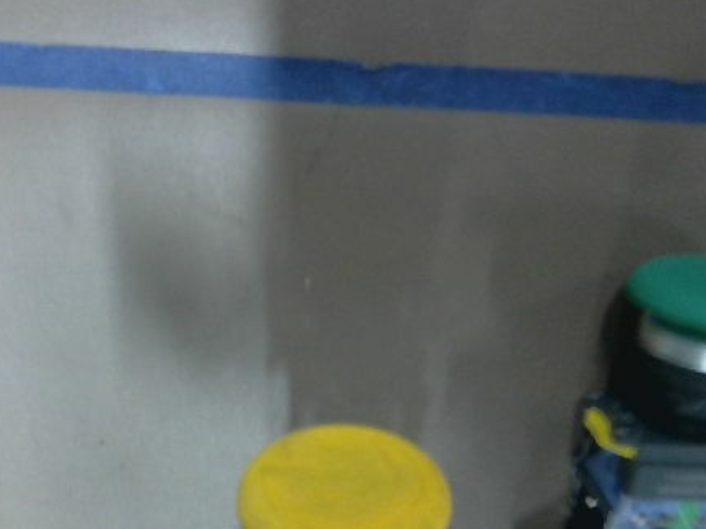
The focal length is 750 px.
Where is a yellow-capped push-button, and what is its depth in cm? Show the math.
Location: (337, 498)
Edges: (238, 501), (451, 501)
Size in the image = 451 - 238 = 213 px
Actual size ≈ 3.8 cm
Distance from the camera = focal length × actual size / size in the image = 750 × 3.8 / 213 = 13.4 cm
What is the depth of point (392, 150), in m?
0.184
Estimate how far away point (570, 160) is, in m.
0.185
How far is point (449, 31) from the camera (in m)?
0.174
